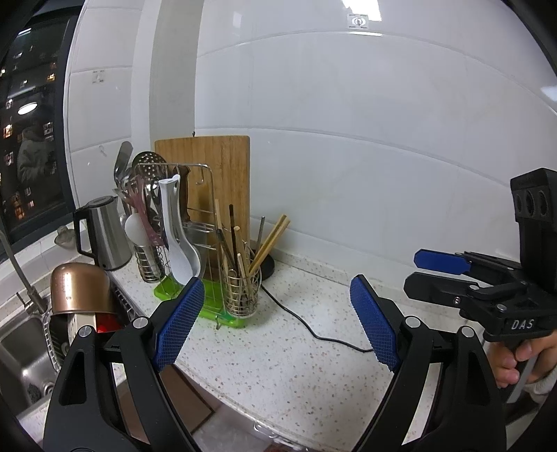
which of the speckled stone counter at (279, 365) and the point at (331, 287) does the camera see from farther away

The point at (331, 287) is farther.

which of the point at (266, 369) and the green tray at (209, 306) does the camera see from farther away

The green tray at (209, 306) is farther.

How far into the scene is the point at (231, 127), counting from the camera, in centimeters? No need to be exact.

Looks like 64 centimeters.

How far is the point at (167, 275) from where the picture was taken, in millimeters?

The camera is 509 millimeters from the point at (167, 275).

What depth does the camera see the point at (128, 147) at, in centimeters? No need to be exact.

I'd estimate 37 centimeters.

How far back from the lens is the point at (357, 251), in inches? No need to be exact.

I'd estimate 23 inches.

